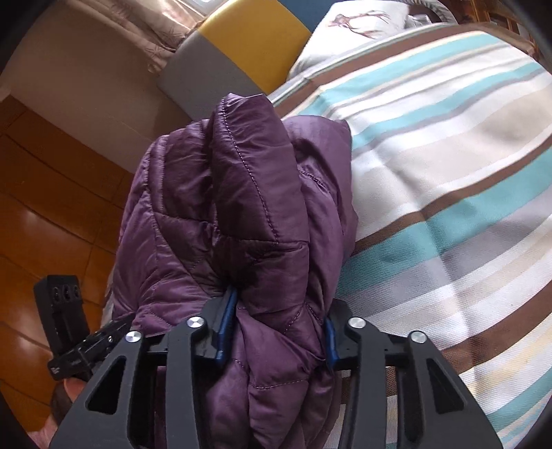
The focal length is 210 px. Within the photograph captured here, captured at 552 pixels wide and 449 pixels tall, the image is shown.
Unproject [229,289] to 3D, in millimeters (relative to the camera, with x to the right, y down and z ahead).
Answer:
(-24, 31, 105)

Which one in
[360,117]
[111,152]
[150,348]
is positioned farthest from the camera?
[111,152]

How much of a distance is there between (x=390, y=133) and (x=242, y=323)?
169 millimetres

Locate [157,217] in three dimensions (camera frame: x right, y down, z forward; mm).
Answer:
(-76, -8, 121)

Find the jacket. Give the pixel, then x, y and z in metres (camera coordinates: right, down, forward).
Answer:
(241, 207), at (-0.016, -0.010, 0.096)

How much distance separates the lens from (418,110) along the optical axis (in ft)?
0.429

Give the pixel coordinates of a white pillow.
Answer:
(362, 24)

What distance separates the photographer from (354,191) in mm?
143

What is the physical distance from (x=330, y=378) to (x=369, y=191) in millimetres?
117

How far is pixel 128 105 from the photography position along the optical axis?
3.322 feet

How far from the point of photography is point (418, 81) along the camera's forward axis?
0.459ft

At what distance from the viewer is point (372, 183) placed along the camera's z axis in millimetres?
136

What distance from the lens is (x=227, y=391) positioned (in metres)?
0.067

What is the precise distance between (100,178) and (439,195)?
189.0cm

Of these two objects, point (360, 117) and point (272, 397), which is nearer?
point (272, 397)

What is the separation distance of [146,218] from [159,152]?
4.9cm

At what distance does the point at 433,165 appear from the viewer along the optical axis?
0.357 feet

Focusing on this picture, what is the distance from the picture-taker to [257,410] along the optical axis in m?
0.066

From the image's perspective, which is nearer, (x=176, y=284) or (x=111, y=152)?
(x=176, y=284)
